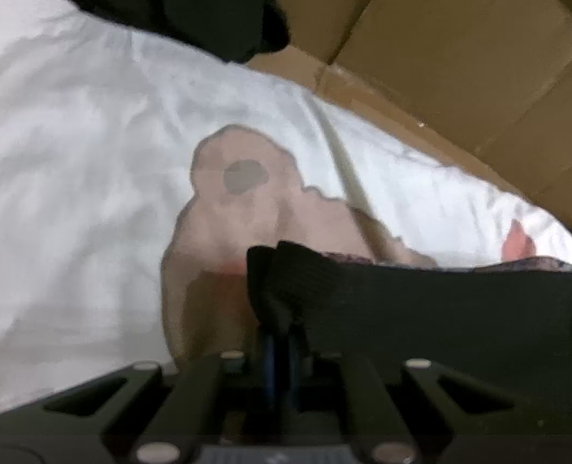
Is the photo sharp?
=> No, it looks rather soft and slightly blurry.
Camera-to-black garment located at (470, 319) range?
=> 20.1 cm
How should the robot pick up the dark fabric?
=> Pinch a raised fold gently.
Is point (118, 405) less than 4 cm from the camera? (Y/N)
=> N
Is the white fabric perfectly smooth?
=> No, it has some wrinkles and creases.
